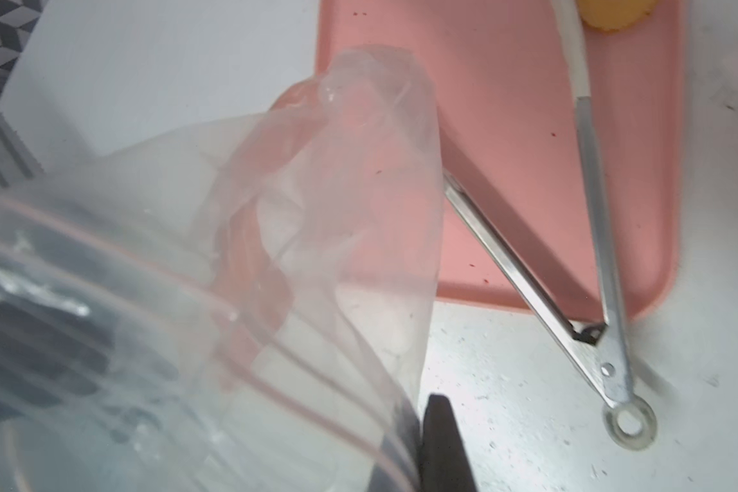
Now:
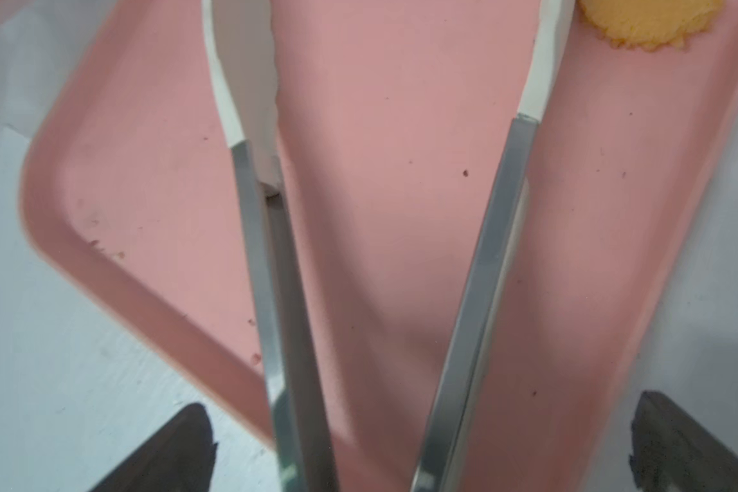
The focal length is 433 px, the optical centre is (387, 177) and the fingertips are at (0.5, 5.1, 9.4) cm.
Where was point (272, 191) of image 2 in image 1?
[460, 191]
